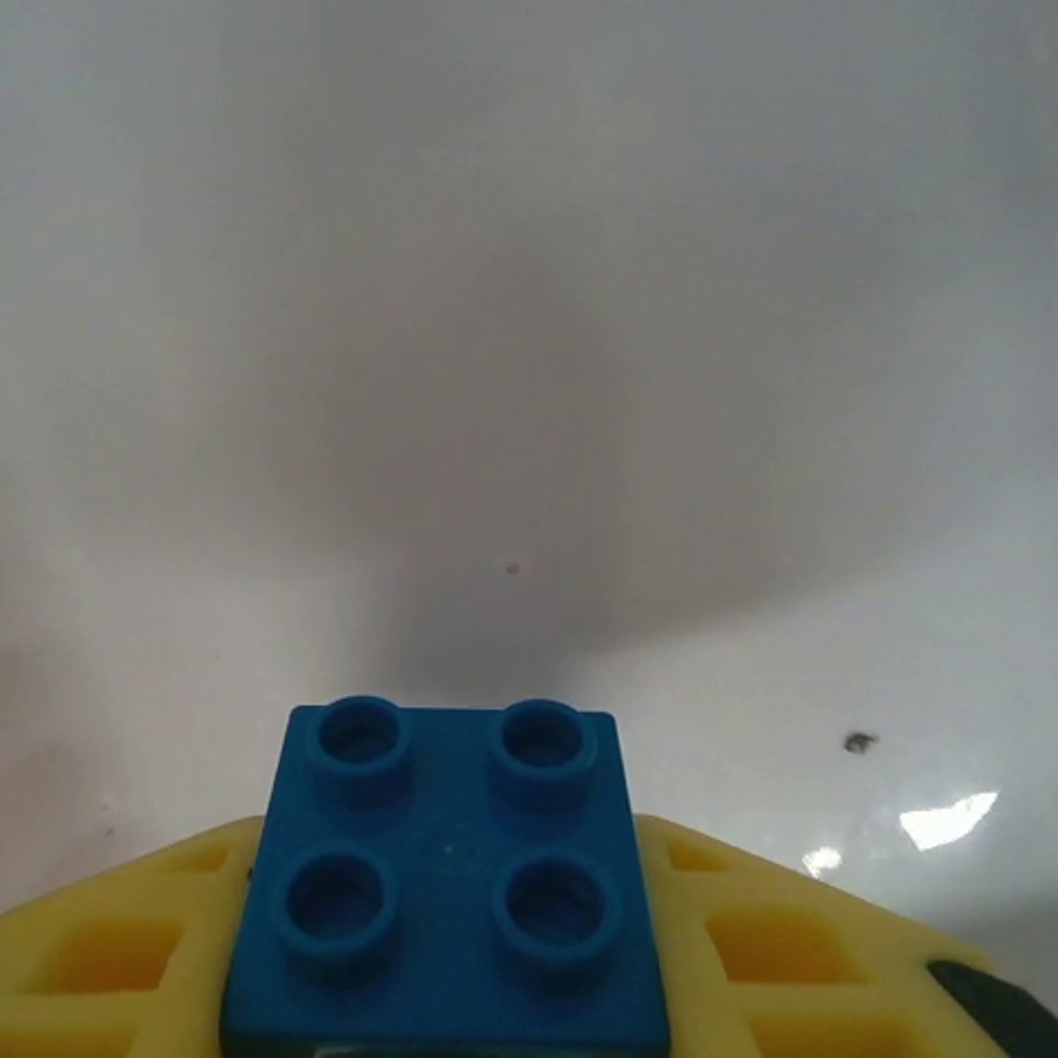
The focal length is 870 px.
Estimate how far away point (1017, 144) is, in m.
0.088
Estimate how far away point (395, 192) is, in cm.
10.1
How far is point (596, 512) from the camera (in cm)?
10.8
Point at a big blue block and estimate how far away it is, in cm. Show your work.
Position in the image: (448, 902)
Edge pixels: (252, 877), (642, 877)
Size in the image = 642 - 252 = 390 px
True size ≈ 3.2 cm
Depth = focal length * true size / size in the image = 870 * 3.2 / 390 = 7.1 cm
